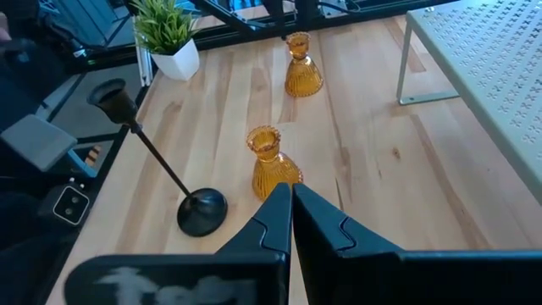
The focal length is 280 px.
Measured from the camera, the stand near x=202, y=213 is 0.349 meters away.
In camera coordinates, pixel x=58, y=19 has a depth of 0.637 meters.
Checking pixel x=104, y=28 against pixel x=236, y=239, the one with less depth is pixel x=236, y=239.
